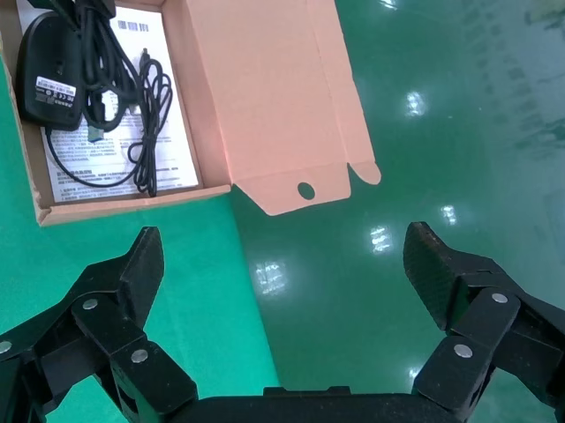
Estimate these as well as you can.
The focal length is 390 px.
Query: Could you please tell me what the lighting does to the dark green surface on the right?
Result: It causes bright reflections.
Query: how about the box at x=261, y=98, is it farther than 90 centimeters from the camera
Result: no
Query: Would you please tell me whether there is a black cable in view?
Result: Yes, there is a black cable in view.
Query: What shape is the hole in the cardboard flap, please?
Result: Round
